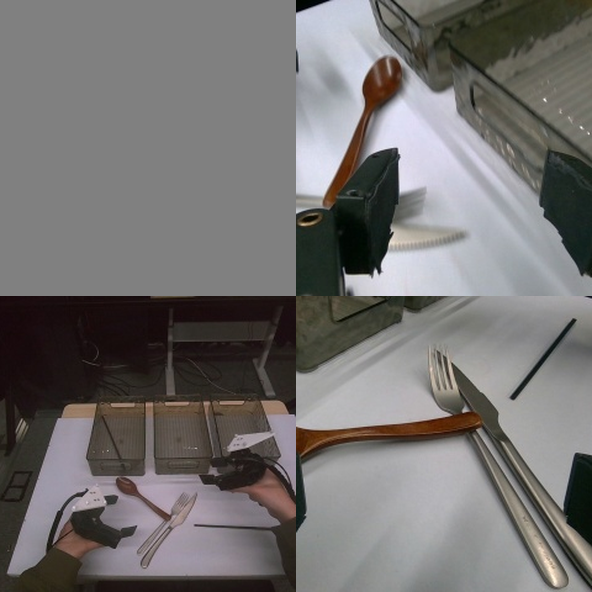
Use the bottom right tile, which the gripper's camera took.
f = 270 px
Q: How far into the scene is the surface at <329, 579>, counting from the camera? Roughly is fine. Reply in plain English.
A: 119 mm from the camera.
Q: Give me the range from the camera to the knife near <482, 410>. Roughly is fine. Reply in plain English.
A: Maybe 220 mm.
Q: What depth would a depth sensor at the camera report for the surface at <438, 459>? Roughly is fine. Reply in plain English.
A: Approximately 182 mm.
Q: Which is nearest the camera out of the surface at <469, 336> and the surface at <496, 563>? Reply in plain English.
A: The surface at <496, 563> is closest.
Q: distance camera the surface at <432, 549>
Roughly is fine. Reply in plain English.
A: The depth is 141 mm.
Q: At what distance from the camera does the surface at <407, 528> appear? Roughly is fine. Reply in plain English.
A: 145 mm.
